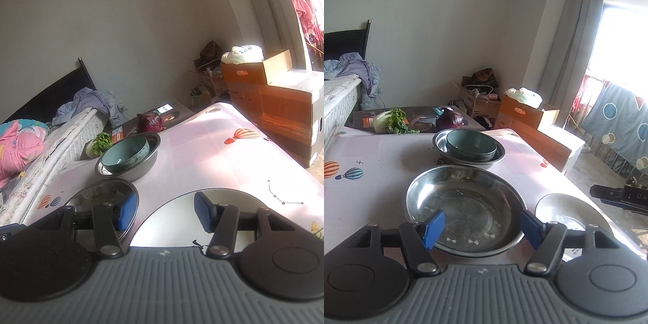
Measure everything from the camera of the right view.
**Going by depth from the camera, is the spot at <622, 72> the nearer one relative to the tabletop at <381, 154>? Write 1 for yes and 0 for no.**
0

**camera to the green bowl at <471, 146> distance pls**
About 43.5 cm.

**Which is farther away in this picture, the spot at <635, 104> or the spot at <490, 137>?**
The spot at <635, 104>.

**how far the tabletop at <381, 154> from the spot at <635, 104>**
About 247.1 cm.

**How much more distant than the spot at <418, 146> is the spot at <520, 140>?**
About 20.4 cm.

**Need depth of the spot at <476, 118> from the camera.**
About 170.0 cm.

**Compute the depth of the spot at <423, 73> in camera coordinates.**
About 160.9 cm.

